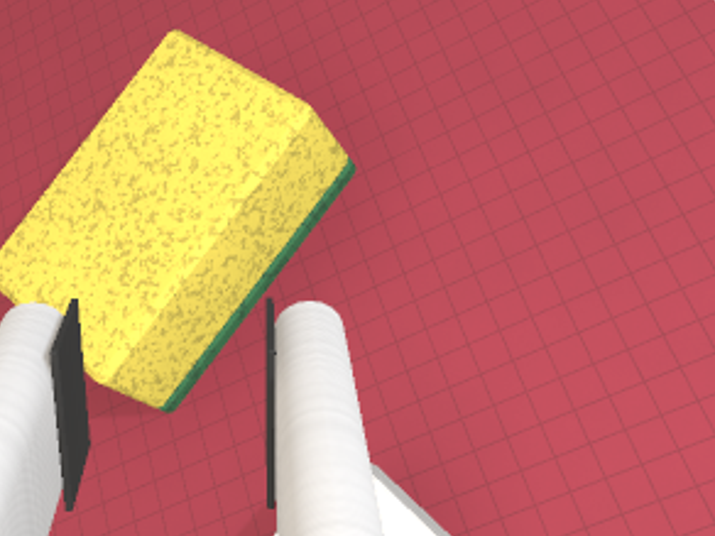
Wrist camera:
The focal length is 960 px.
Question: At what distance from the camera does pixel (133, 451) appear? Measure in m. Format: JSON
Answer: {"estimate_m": 0.281}

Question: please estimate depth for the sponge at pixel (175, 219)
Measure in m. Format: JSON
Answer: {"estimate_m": 0.258}

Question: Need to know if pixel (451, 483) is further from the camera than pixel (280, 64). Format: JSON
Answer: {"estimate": false}

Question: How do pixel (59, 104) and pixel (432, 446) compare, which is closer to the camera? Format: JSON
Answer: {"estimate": "pixel (432, 446)"}

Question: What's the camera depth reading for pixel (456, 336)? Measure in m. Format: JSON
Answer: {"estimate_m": 0.261}

